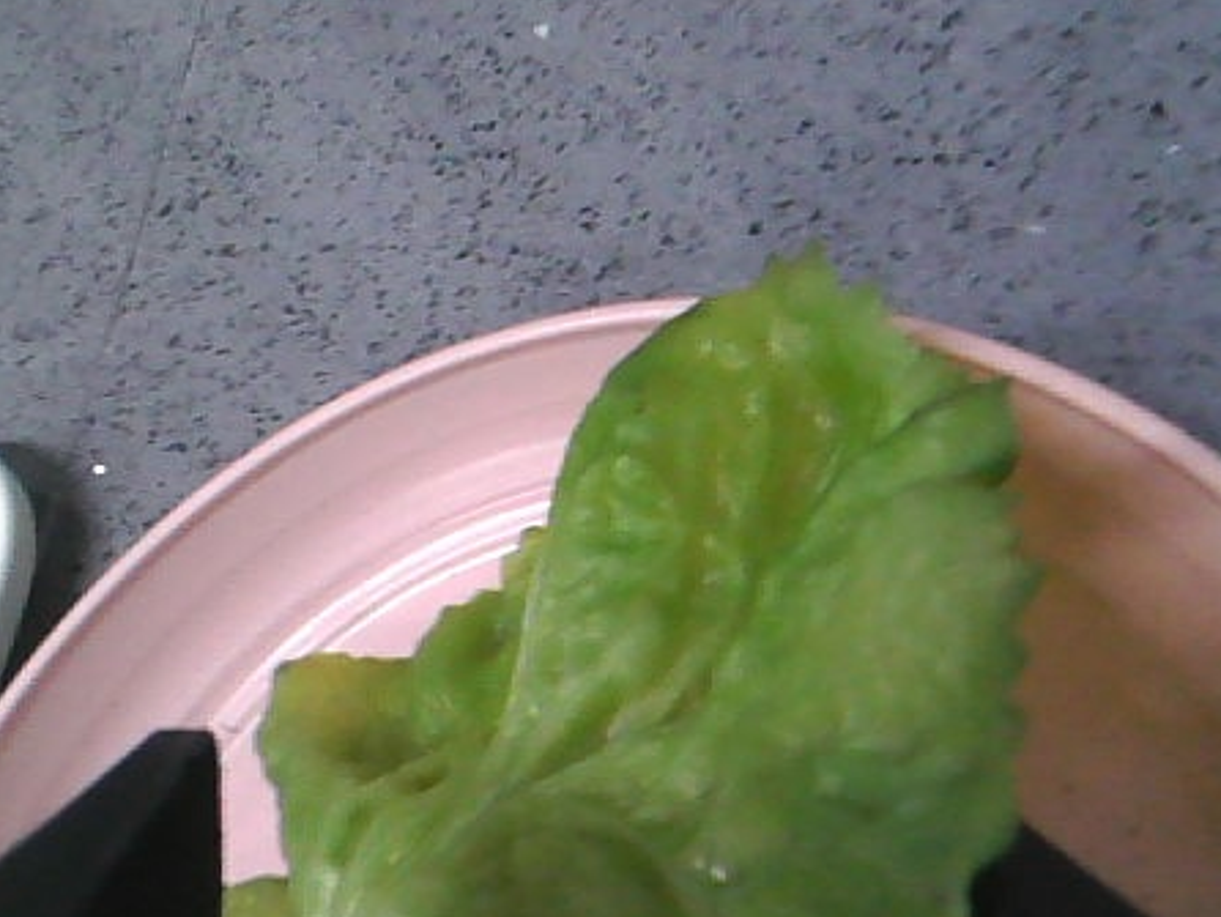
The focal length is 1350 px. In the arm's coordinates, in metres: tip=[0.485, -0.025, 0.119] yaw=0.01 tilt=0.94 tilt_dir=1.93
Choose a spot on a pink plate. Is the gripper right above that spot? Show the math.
Pink plate: pixel (1219, 688)
Spot straight below the gripper: (542, 836)
Error right in the image ≈ 0.059 m
Error up in the image ≈ 0.020 m
Image right, in the arm's axes = (cos(yaw), sin(yaw)) = (cos(0.01), sin(0.01)) = (1.000, 0.010)
Image up, in the arm's axes = (-sin(yaw), cos(yaw)) = (-0.010, 1.000)
Move = error right · image right + error up · image up = 0.059 · (1.000, 0.010) + 0.020 · (-0.010, 1.000) = (0.059, 0.021) m
Goal = tip + move = (0.485, -0.025) + (0.059, 0.021) = (0.544, -0.004) m
Distance to move = √(0.059² + 0.021²) = 0.063 m
Lined up (within 0.02 m)? 0.063 ≥ 0.02, so no
